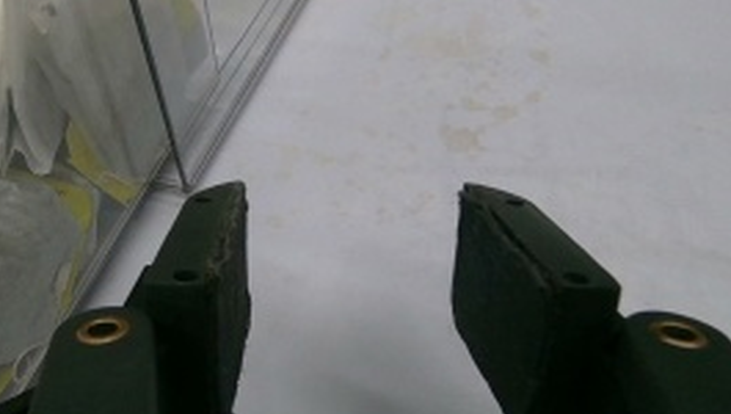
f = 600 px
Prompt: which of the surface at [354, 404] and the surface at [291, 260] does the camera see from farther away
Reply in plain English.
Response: Of the surface at [354, 404] and the surface at [291, 260], the one sitting further away is the surface at [291, 260].

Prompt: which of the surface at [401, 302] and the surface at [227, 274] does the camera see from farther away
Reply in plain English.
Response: Of the surface at [401, 302] and the surface at [227, 274], the one sitting further away is the surface at [401, 302].

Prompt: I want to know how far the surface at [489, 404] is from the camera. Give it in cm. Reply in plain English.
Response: The camera is separated from the surface at [489, 404] by 12.7 centimetres.

